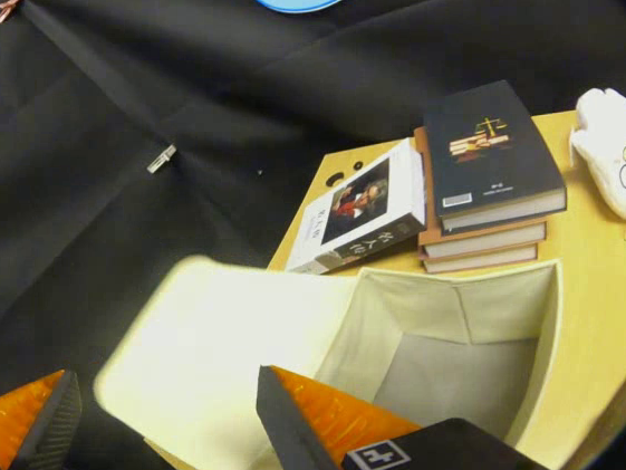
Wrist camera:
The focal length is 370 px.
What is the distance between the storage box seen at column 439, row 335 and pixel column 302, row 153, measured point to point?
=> roughly 27.0 inches
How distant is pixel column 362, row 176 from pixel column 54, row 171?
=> roughly 30.4 inches
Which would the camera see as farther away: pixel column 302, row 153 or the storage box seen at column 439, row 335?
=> pixel column 302, row 153
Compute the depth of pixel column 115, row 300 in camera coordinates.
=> roughly 33.8 inches
